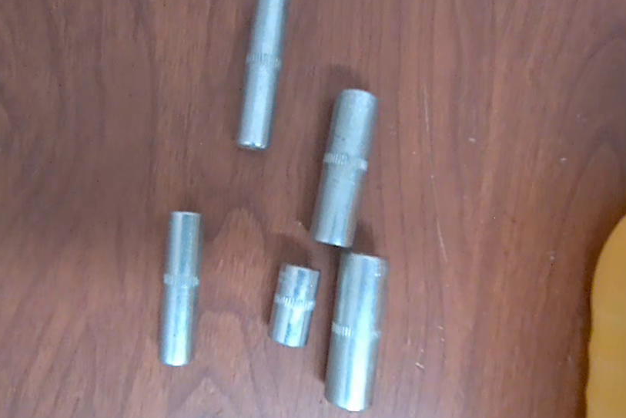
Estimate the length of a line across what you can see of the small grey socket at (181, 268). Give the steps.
True size ~ 4.6 cm
Opposite edges: (175, 365), (186, 212)
Size in the image = sqrt((186 - 175)**2 + (365 - 212)**2) = 153 px
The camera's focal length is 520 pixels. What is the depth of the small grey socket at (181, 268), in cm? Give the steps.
Distance = focal length * true size / size in the image = 520 * 4.6 / 153 = 15.6 cm
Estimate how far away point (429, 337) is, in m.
0.191
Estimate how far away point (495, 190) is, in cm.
19.2
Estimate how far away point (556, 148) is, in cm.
19.5
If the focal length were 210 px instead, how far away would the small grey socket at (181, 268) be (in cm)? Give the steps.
Distance = focal length * true size / size in the image = 210 * 4.6 / 153 = 6.3 cm
